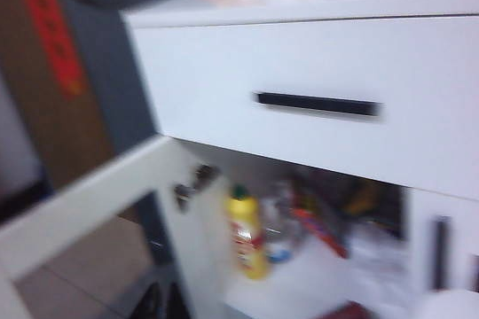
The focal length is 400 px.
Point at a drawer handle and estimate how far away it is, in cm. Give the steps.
Position in the image: (308, 102)
Endpoints: (256, 97), (377, 109)
Size in pixels = √((377 − 256)² + (109 − 97)²) = 122 px
Actual size ≈ 14.5 cm
Depth = focal length × actual size ÷ size in pixels = 400 × 14.5 ÷ 122 = 47.5 cm
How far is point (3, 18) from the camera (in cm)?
167.9
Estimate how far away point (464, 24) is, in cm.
34.7
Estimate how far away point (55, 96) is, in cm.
194.7
